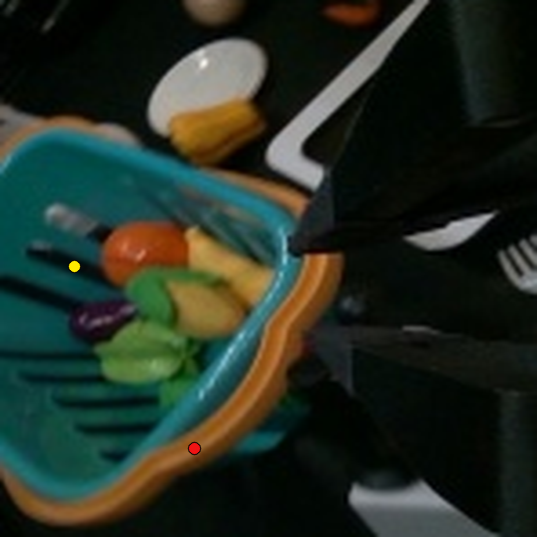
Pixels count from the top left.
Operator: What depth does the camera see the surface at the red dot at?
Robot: about 0.271 metres
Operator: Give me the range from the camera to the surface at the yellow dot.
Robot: about 0.553 metres
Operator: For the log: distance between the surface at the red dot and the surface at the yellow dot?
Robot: about 0.317 metres
